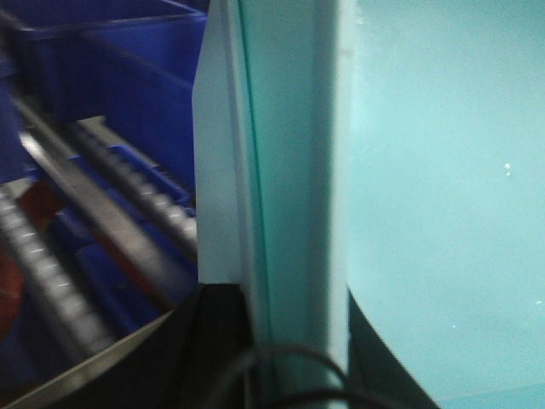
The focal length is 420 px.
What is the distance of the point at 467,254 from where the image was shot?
0.652 feet

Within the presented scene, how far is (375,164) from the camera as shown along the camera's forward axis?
0.17 metres

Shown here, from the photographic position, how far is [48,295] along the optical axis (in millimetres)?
464

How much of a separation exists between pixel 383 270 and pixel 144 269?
36.4cm

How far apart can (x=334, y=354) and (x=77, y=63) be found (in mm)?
772

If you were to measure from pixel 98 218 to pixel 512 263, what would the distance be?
1.586 ft

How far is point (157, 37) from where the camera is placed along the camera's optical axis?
2.621 ft

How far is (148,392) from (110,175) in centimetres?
65.7

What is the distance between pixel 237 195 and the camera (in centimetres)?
11.3

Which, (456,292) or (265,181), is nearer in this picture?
(265,181)

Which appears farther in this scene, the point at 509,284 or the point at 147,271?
the point at 147,271

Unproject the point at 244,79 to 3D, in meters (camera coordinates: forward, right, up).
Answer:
(0.105, -0.004, 0.026)

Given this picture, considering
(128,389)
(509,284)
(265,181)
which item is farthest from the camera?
(509,284)

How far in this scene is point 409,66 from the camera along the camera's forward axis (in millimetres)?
174

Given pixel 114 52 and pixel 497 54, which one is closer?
pixel 497 54

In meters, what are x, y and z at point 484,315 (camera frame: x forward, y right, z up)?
(0.206, 0.108, -0.063)

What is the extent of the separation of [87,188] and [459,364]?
0.54 metres

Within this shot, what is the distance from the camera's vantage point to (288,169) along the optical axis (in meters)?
0.08

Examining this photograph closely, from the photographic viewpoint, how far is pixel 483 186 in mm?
200

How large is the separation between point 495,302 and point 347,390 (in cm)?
16.9

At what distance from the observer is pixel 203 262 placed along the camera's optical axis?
0.23m

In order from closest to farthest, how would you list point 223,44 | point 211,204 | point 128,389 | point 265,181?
point 128,389 → point 265,181 → point 223,44 → point 211,204

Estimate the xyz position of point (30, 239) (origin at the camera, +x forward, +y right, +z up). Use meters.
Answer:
(0.531, -0.291, -0.068)
